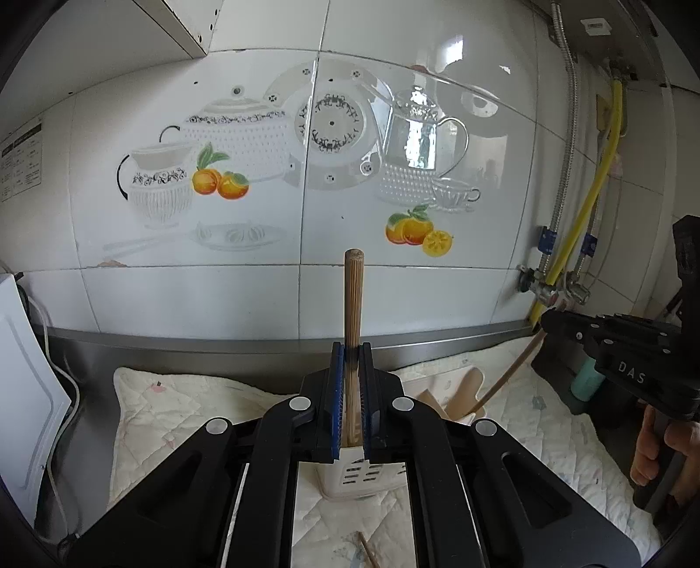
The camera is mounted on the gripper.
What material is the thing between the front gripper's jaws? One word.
Wood
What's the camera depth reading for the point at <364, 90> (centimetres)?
24.0 cm
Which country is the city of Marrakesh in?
Marrakesh is in Morocco.
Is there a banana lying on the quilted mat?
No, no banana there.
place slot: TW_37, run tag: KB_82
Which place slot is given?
The place slot is TW_37.
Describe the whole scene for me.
A kitchen counter is covered with a white quilted mat, with a white slotted holder and wooden utensils on it. The tiled wall behind shows printed teaware and oranges, with a yellow hose and metal pipes on the right. Black gripper jaws are in the foreground, and a hand holds another black gripper at the right edge.
